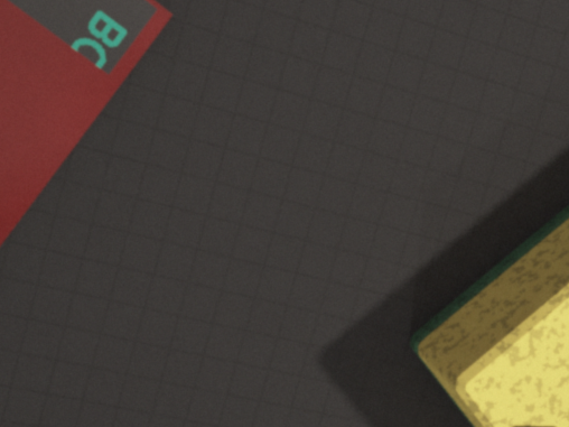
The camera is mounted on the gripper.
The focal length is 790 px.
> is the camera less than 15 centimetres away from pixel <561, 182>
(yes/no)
no
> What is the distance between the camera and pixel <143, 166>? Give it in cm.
around 22.0 centimetres
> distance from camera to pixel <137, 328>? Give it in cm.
around 22.7 centimetres
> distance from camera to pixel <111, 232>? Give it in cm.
around 22.1 centimetres
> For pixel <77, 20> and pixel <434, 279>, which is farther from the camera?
pixel <434, 279>
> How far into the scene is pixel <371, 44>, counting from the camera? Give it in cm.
around 22.6 centimetres
